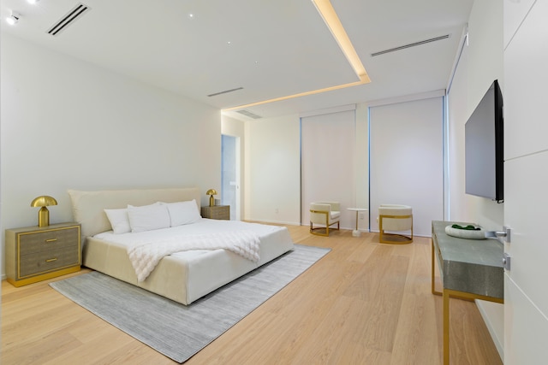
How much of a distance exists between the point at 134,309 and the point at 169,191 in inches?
96.2

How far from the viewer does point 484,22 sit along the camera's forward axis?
6.66ft

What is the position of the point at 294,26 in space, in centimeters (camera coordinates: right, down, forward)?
(22, -168, 266)

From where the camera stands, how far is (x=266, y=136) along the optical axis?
6.73 meters

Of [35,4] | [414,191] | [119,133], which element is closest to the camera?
[35,4]

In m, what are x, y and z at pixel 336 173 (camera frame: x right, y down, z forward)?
(1.46, -0.22, 5.77)

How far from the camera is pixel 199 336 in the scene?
5.90 feet

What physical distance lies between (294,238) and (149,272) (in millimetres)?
2887

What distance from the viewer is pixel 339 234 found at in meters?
5.14

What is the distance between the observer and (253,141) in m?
6.95

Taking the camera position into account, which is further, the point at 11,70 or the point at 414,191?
the point at 414,191

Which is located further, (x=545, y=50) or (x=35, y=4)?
(x=35, y=4)

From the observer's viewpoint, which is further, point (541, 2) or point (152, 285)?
point (152, 285)

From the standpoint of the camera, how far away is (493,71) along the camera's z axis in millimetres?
1782

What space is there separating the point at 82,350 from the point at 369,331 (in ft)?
6.55

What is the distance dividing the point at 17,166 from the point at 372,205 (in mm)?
5683

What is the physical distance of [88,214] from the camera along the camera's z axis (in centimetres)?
328

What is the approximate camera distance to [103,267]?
2945mm

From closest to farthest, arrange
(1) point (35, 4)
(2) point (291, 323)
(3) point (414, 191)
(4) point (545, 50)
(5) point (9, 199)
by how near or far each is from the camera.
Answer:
1. (4) point (545, 50)
2. (2) point (291, 323)
3. (1) point (35, 4)
4. (5) point (9, 199)
5. (3) point (414, 191)

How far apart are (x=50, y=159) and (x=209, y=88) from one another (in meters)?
2.51

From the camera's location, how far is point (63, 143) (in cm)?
325

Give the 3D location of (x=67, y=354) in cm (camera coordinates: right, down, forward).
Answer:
(-135, 112, 162)

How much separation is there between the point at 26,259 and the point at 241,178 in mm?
4666
